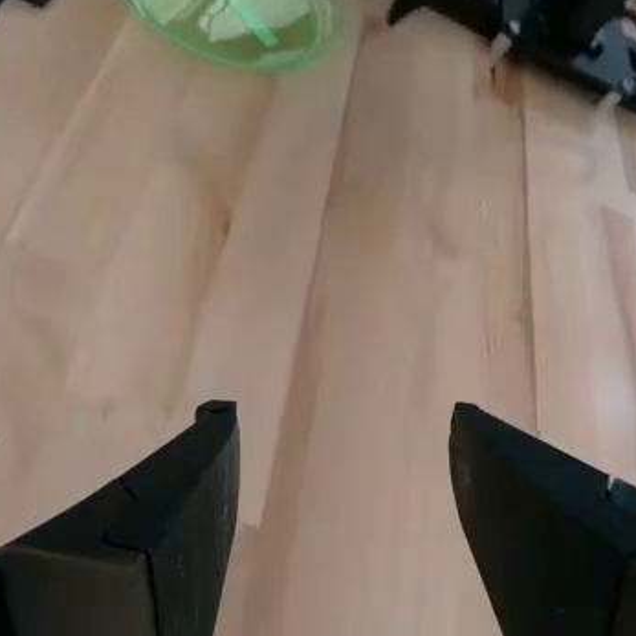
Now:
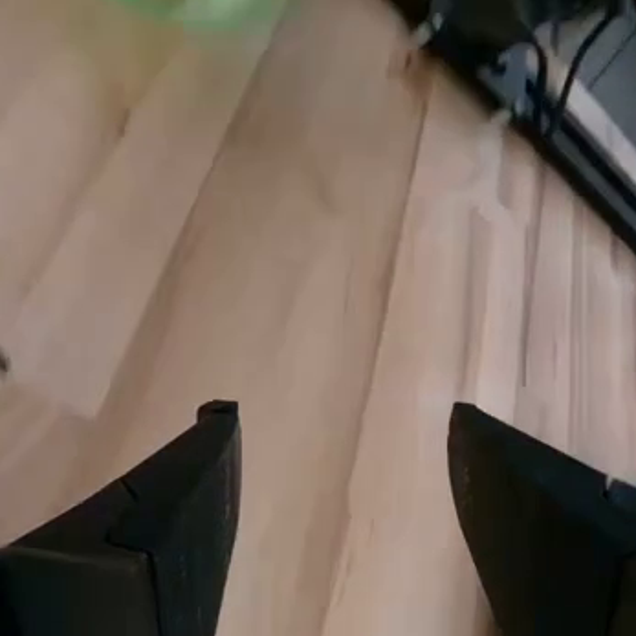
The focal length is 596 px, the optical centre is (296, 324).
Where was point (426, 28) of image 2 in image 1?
[504, 37]
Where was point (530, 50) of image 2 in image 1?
[626, 22]
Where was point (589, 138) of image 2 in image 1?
out of view
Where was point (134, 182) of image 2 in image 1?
[249, 274]
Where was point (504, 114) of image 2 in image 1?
[613, 97]
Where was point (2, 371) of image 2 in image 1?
hidden
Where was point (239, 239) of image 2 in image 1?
[362, 304]
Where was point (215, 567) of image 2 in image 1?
on the gripper
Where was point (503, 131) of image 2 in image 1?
[615, 115]
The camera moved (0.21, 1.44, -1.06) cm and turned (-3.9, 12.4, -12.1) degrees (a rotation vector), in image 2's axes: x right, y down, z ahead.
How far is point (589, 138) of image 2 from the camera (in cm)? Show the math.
In image 1: out of view, so can't triangulate
Depth ≈ 62.1 cm
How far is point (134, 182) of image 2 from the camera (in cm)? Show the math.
In image 1: (249, 274)
Lens distortion: small
Corrected for the turn = (249, 274) rotated by (3.9, -12.4, 12.1) degrees = (132, 207)
Parallax in y = 207 − 182 = 25 px
Pixels from centre = 207 − 324 = -117 px
Depth = (focal length × move down − pixels from centre × move ahead) ÷ parallax = (596 × 1.44 − (-117) × (-1.06)) ÷ 25 = (858.24 − 124.02) ÷ 25 = 734.22 ÷ 25 = 29.4 cm
